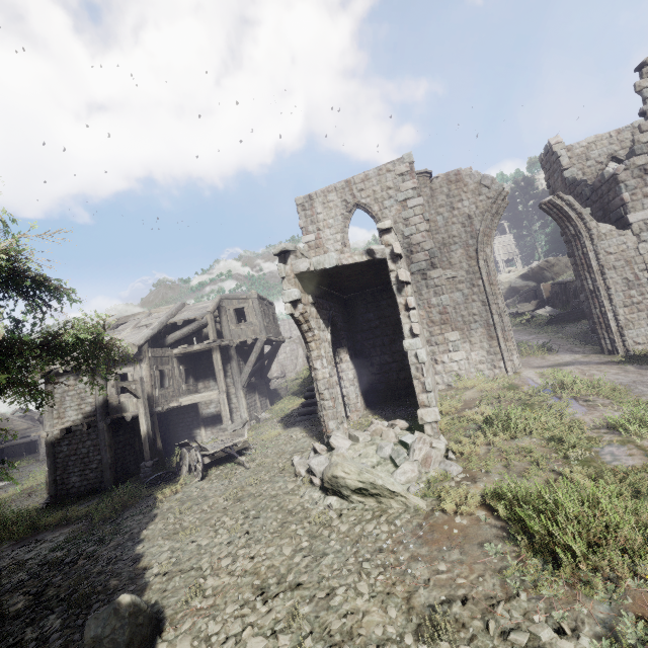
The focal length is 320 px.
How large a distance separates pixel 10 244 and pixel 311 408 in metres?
13.2

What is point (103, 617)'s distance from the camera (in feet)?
14.2

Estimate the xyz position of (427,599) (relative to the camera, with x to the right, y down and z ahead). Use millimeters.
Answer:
(1363, 3622, 4254)

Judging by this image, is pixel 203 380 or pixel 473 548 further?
pixel 203 380

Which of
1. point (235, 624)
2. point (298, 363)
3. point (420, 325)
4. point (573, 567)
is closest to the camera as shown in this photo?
point (573, 567)

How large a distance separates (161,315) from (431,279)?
15296 mm

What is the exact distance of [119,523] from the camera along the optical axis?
9.55 metres

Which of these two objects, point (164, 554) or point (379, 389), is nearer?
point (164, 554)

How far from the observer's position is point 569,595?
3863mm

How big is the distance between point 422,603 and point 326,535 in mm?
2284

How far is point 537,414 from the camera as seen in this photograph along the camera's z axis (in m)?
8.59

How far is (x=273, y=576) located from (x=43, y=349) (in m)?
6.63

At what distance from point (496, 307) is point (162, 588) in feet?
46.0

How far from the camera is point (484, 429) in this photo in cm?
881

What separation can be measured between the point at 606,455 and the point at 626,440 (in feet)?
2.16

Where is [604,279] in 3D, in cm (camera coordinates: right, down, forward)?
(1087, -170, 1253)

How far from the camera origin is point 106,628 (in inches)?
166

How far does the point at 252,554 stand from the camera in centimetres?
616

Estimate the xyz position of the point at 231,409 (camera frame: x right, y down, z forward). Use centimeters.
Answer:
(-560, 517, 1959)

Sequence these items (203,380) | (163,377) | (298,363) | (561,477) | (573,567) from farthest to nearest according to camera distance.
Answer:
(298,363)
(203,380)
(163,377)
(561,477)
(573,567)

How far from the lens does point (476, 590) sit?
4.21 metres

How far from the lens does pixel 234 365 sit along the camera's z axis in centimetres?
1988

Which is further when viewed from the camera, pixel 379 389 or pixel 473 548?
pixel 379 389
